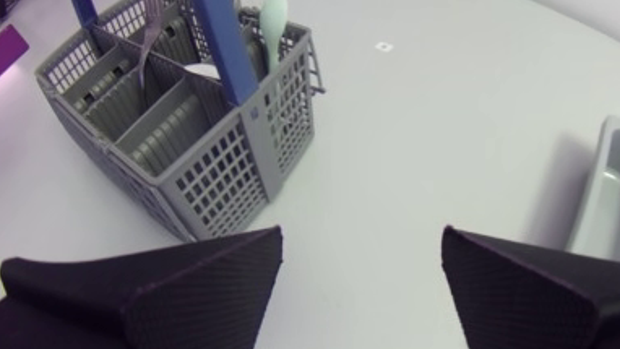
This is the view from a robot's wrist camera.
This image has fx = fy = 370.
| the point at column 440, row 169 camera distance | 12 inches |
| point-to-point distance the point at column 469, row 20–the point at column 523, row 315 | 19 inches |
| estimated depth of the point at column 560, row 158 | 12 inches |
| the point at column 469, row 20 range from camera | 17 inches |
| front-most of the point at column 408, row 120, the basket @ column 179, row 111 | the basket @ column 179, row 111 |
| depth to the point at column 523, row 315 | 2 inches |
